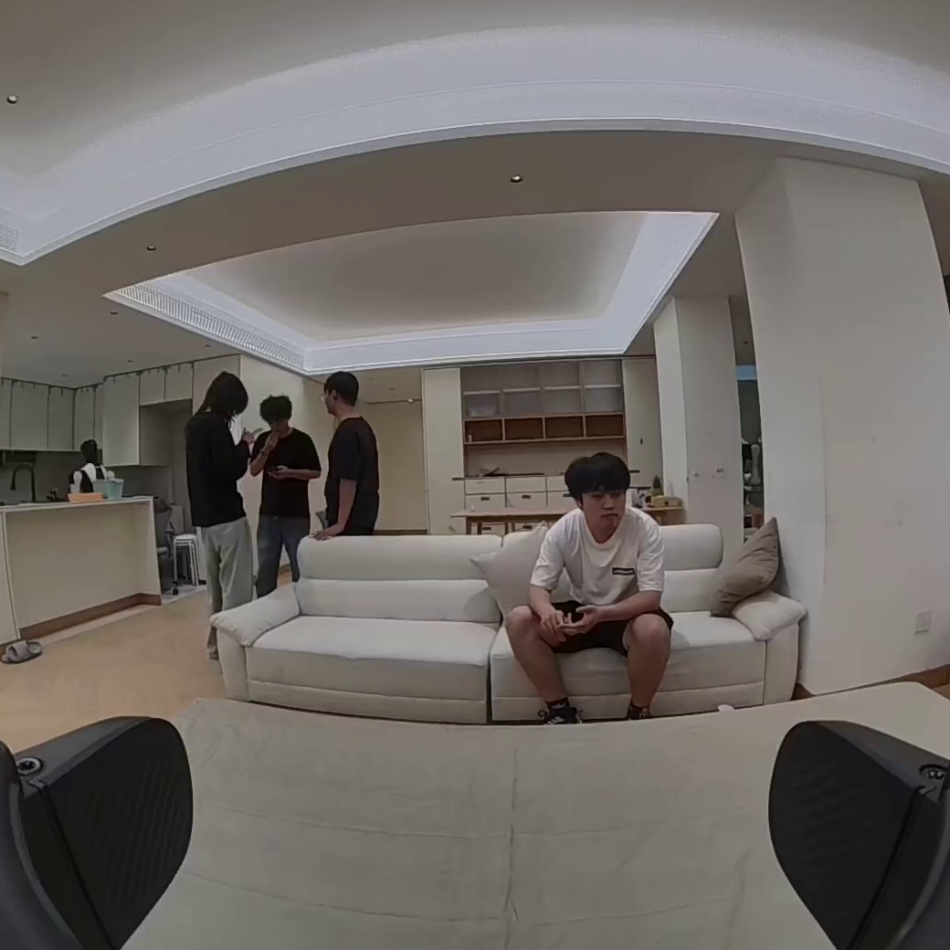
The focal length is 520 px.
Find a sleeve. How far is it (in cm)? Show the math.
Position in the image: (651, 560)
Endpoints: (650, 519), (650, 590)
Span in pixels = 590 - 519 = 71 px
Physical span ≈ 26.4 cm
Depth = focal length · physical span / span in pixels = 520 · 26.4 / 71 = 193.4 cm
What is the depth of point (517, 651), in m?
1.907
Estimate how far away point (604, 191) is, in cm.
218.1
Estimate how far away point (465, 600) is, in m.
2.578
